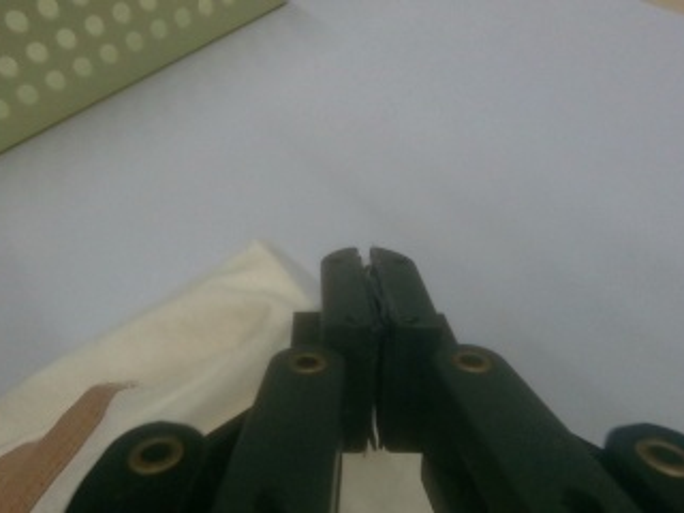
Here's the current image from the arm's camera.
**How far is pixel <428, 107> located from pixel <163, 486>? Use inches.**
About 8.4 inches, straight-line.

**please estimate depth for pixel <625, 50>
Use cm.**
The depth is 24.5 centimetres.

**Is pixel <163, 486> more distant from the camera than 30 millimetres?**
yes

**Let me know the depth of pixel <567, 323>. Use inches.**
About 6.5 inches.

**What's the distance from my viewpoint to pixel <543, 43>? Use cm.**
I'd estimate 25.2 centimetres.

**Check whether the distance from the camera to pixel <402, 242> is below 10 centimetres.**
no

